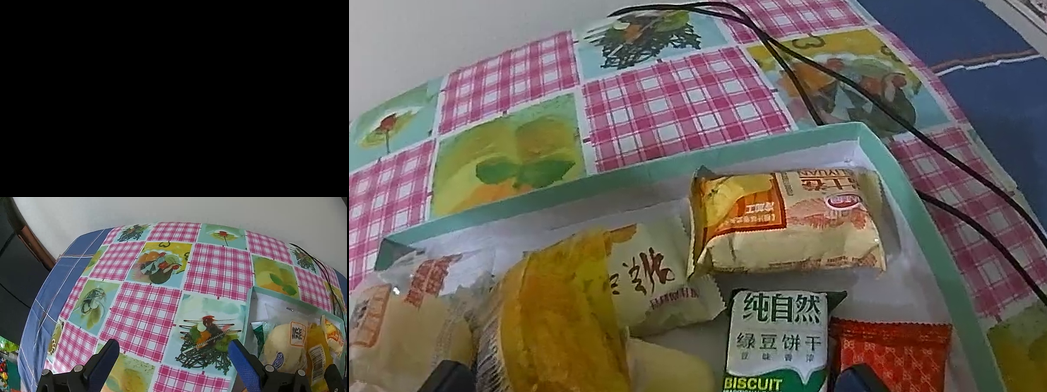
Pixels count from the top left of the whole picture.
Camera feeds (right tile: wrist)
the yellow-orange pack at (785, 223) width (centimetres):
4.5
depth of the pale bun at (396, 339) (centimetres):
13.5
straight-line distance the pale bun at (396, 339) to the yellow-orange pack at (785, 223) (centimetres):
15.8
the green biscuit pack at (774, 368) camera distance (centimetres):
15.5
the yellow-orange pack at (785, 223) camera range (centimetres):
17.4
